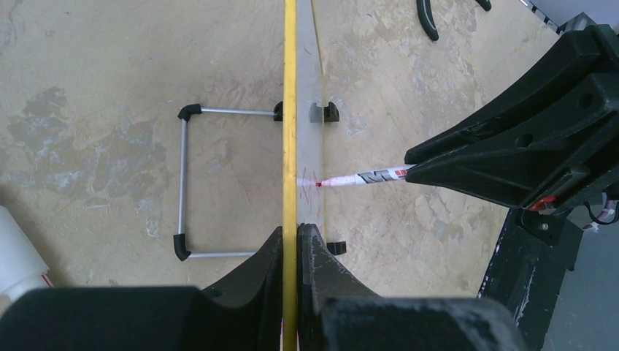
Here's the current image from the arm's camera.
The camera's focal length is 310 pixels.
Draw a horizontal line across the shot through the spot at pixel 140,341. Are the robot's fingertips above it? yes
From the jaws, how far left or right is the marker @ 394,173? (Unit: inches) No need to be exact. 3 inches to the right
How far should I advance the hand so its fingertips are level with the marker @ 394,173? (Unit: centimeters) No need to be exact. 8 centimeters
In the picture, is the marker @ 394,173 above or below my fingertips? above
